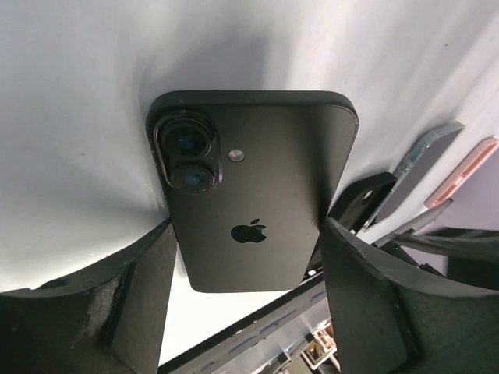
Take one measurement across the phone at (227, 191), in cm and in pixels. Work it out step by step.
True size ≈ 7.1 cm
Endpoints: (164, 191), (334, 191)
Size in the image = 334 − 164 = 170 px
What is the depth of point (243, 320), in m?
0.382
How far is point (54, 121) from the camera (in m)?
0.085
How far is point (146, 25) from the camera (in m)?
0.082
